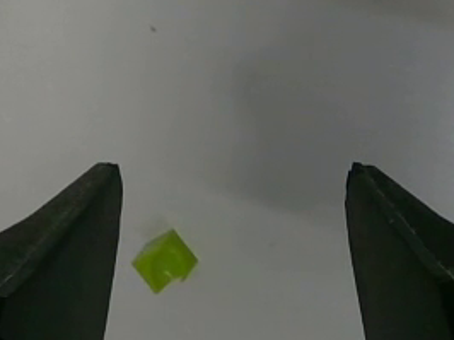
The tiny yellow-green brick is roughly 2 cm across.
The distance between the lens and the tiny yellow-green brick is 25 cm.
